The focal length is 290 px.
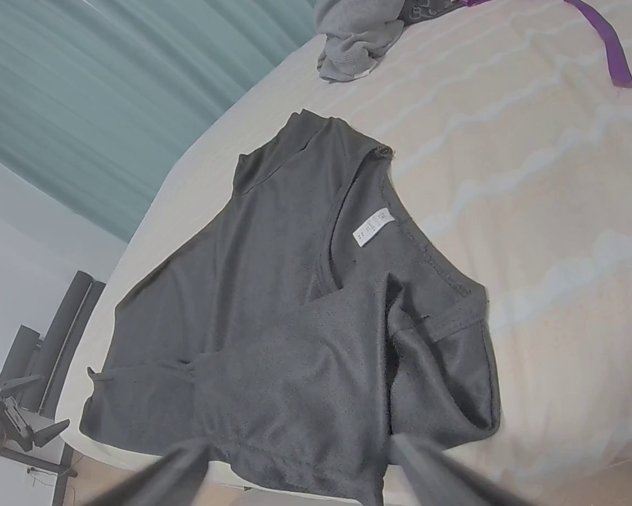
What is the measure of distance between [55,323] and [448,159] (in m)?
2.614

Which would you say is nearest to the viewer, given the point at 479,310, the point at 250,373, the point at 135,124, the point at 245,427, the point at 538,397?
the point at 538,397

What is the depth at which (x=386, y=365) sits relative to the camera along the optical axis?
13.4 cm

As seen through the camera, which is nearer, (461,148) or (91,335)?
(461,148)

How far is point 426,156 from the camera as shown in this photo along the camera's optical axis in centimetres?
21.8

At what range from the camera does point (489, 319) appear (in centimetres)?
12.4

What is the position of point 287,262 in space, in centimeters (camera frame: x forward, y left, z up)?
(24.6, 2.5, -0.8)

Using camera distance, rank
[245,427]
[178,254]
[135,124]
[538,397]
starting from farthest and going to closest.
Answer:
1. [135,124]
2. [178,254]
3. [245,427]
4. [538,397]

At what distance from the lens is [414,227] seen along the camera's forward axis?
183 mm

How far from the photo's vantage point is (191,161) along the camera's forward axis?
3.491ft

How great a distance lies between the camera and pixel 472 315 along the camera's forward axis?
125 millimetres

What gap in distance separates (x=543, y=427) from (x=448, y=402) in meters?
0.046

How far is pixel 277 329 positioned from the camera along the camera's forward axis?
0.195m

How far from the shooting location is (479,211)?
0.160 meters

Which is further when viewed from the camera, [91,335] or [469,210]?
[91,335]

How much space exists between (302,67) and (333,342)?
0.836 meters

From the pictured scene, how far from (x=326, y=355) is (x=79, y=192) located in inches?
107.53

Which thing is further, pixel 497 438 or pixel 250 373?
pixel 250 373

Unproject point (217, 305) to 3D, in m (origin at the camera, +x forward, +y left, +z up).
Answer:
(0.270, 0.098, -0.051)

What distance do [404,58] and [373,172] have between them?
0.247 metres

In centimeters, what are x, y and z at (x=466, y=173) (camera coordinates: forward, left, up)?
(18.2, -10.1, 5.6)

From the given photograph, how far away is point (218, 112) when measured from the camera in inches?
64.53

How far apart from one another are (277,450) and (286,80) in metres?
0.900
